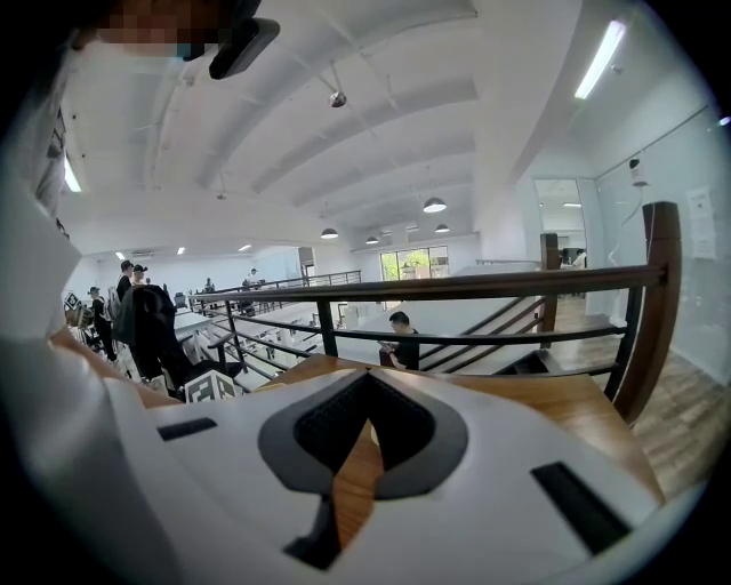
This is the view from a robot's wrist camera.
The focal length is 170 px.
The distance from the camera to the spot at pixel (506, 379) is 385 millimeters.
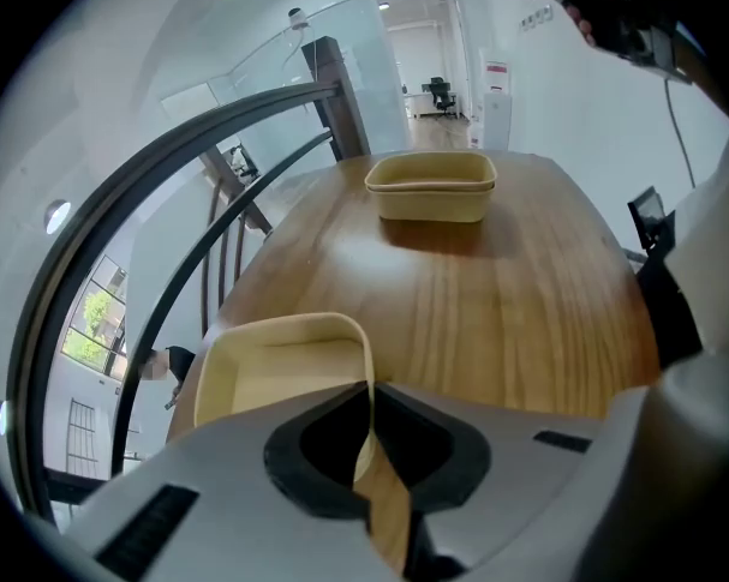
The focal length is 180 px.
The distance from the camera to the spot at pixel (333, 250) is 254 millimeters.
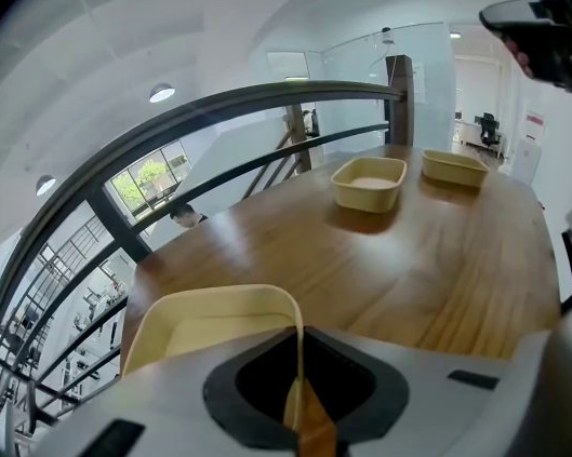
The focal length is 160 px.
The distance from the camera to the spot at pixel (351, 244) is 211 millimeters.
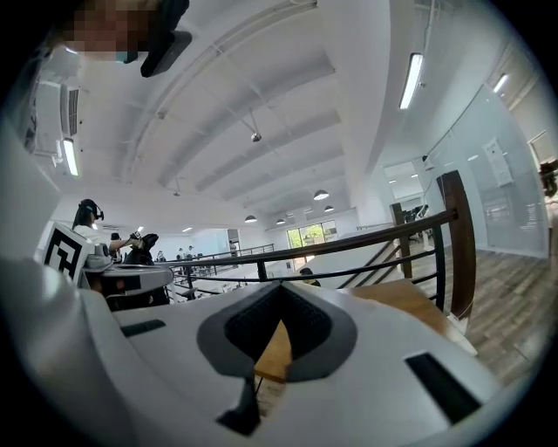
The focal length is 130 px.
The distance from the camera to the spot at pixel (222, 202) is 6239 millimeters.
